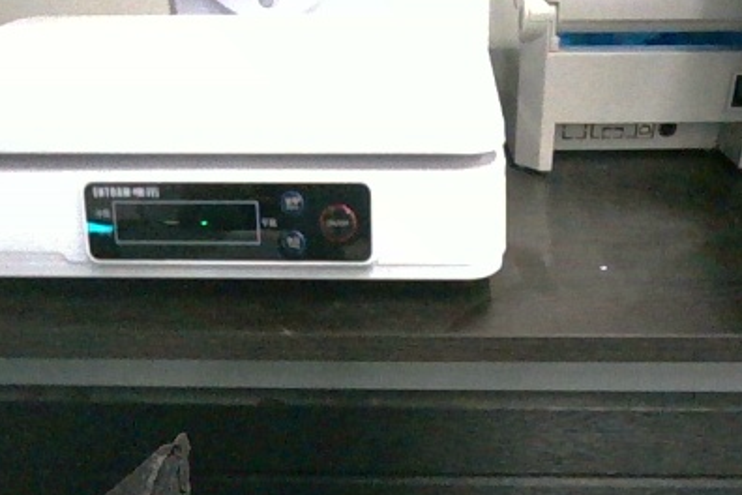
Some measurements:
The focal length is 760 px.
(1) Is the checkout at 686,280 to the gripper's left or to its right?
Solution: Right.
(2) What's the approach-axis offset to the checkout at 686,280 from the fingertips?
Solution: About 10.8 inches.
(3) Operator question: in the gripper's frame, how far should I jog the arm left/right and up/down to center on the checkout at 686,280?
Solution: 5.1 inches right, then 4.8 inches down.
